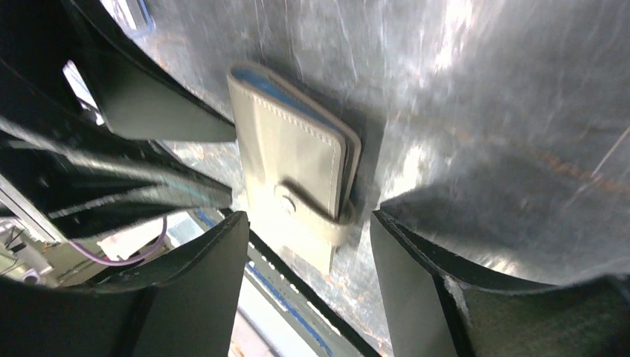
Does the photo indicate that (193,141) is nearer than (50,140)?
No

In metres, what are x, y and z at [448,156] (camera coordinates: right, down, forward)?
(0.044, -0.007, 0.106)

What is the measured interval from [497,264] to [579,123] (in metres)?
0.059

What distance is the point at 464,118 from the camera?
9.5cm

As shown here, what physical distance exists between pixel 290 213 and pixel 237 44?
3.53 inches

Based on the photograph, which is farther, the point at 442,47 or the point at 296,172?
the point at 296,172

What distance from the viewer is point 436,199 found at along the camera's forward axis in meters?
0.119

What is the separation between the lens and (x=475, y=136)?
0.095m

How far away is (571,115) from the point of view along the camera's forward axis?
2.96 inches

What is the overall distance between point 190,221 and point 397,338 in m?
0.486

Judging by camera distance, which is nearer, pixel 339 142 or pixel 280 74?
pixel 339 142

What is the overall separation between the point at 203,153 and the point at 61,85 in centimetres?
14.9

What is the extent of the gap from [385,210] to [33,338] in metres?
0.126

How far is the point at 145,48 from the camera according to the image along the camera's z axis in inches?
10.30

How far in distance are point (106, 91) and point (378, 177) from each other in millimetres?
147

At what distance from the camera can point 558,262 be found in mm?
97

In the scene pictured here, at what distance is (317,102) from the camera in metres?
0.139

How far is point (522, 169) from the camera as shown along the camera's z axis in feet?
0.295

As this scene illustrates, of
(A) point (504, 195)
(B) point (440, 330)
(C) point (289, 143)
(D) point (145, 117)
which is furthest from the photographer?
(D) point (145, 117)

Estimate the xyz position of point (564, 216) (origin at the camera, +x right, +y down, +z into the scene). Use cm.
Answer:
(6.9, 1.1, 8.8)

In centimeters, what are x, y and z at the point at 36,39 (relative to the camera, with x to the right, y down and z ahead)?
(-11.8, -5.9, 13.5)

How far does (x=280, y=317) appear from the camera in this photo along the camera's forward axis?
419 millimetres

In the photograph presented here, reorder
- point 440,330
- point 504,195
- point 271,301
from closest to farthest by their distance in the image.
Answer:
point 440,330, point 504,195, point 271,301
